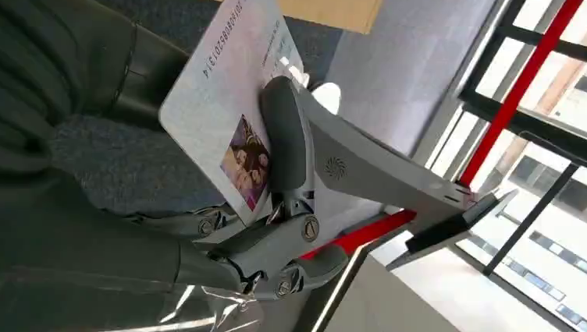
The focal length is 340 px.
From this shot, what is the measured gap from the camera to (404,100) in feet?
9.064

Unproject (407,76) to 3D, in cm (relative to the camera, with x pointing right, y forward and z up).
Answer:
(86.5, 257.2, 67.8)

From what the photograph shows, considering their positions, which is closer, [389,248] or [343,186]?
[343,186]

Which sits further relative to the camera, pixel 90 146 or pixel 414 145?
pixel 414 145

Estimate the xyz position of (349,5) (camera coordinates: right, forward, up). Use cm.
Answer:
(9.1, 55.0, 26.3)

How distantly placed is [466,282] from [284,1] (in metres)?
3.680

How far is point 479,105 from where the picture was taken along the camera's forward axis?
334.6 cm

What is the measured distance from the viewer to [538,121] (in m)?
2.944

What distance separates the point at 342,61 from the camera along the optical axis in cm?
190.9

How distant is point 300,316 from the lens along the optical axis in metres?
3.884

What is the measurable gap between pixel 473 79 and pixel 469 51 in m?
0.317

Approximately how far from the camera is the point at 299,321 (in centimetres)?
388.4

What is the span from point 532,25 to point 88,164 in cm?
353.0

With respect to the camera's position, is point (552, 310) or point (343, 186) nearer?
point (343, 186)

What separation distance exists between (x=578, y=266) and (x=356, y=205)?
2.044 metres

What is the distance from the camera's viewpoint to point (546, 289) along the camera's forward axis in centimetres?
325.1

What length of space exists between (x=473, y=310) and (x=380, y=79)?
7.382ft

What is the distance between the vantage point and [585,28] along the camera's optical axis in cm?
275.1

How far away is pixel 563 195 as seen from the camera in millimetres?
3092

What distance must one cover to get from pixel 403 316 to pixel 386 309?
172 mm

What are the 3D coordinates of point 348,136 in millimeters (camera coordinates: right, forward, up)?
(230, 1426, 123)
